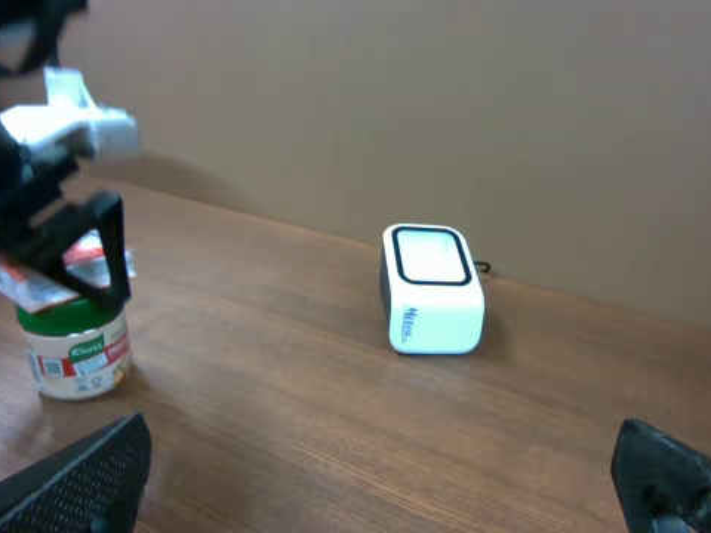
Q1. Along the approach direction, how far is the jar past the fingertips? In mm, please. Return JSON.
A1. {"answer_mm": 208}

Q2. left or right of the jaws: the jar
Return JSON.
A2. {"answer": "left"}

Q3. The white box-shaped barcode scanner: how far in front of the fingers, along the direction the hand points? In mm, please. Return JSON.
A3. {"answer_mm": 326}

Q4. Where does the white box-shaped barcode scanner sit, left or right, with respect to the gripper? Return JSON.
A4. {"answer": "right"}

